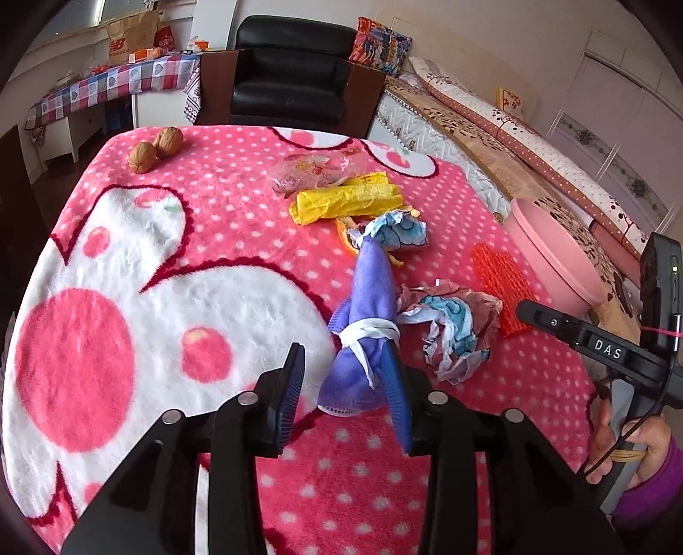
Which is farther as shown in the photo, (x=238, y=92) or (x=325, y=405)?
(x=238, y=92)

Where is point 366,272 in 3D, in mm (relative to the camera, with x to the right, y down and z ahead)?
(13, -5, 145)

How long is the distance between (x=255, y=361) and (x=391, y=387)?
0.072 meters

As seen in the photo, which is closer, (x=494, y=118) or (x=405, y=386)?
(x=405, y=386)

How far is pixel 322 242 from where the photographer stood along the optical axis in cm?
19.8

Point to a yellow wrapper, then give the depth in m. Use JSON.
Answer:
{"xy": [346, 203], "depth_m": 0.191}

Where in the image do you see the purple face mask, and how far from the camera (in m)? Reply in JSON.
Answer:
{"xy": [367, 308], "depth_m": 0.135}

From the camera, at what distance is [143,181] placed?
0.606 feet

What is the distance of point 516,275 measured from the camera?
23.5cm

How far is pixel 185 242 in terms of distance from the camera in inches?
6.32

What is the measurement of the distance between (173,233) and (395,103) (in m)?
1.212

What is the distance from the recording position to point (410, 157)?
33.6cm

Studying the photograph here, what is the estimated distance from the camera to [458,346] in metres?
0.123

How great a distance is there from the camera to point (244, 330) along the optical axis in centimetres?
13.7

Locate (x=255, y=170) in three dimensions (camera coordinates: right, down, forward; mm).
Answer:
(-86, -110, 233)

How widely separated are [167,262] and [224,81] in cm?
123.1

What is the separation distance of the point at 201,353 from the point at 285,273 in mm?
75

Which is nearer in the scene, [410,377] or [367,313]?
[410,377]

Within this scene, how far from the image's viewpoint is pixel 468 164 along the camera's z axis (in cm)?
65.5
